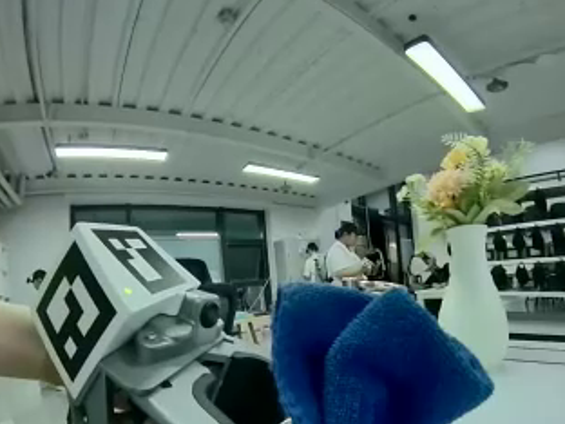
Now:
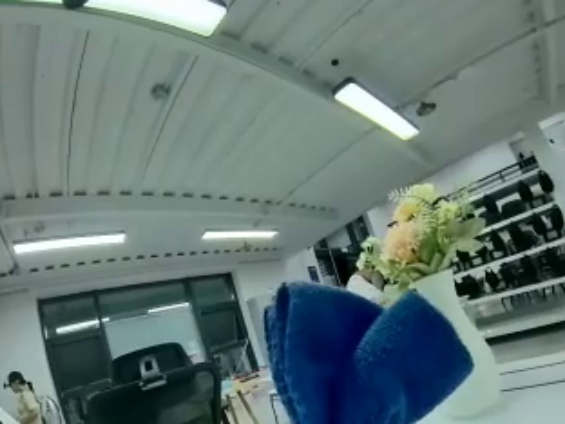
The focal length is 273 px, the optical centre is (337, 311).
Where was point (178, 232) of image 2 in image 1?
[220, 160]
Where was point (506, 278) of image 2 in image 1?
[536, 278]
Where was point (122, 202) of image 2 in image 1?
[169, 120]
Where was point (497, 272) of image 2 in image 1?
[529, 270]
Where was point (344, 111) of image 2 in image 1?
[413, 69]
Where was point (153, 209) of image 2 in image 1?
[199, 132]
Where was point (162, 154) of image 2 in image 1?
[217, 79]
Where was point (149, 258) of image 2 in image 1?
[186, 181]
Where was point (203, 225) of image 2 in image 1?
[246, 158]
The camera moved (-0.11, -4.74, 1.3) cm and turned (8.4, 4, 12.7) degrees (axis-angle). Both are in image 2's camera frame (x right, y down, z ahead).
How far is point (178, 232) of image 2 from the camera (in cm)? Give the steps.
Match in image 1: (220, 160)
Lens distortion: too large to triangulate
Estimated depth ≈ 352.5 cm
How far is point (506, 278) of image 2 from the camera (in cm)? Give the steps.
Match in image 1: (536, 278)
Lens distortion: too large to triangulate
Estimated depth ≈ 288.3 cm
